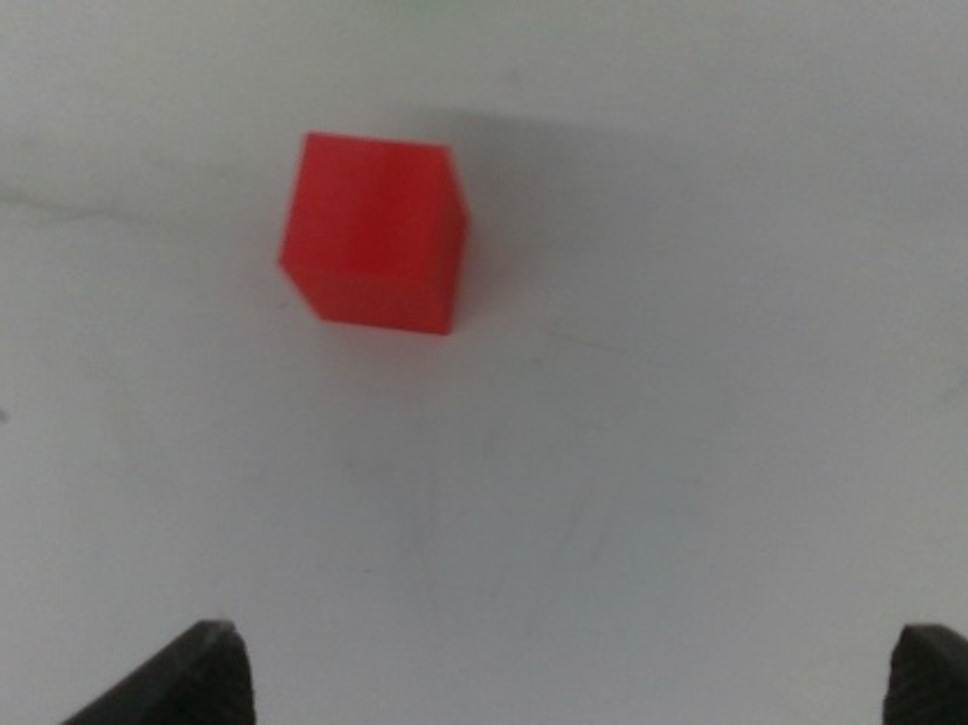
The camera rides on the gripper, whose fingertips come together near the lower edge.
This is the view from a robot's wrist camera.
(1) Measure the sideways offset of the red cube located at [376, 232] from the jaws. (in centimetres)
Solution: Left by 5.1 centimetres
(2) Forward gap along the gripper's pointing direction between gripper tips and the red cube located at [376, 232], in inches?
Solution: 9.4 inches
